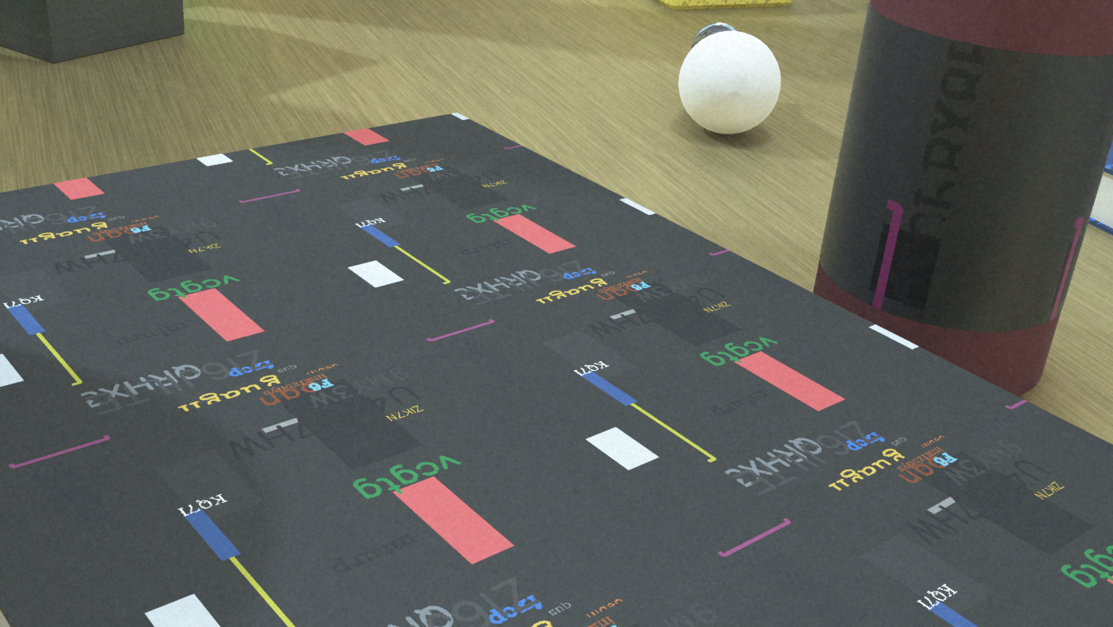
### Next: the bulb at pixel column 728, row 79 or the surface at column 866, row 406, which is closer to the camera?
surface at column 866, row 406

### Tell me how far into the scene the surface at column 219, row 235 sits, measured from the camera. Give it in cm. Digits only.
21.9

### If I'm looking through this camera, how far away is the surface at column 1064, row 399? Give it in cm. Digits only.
23.2

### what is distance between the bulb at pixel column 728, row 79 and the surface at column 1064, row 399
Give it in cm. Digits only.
13.8

